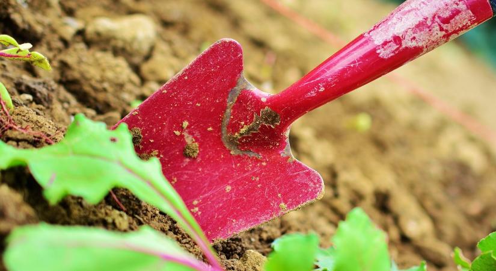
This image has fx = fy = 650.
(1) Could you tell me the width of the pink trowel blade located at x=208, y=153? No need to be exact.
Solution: About 8 centimetres
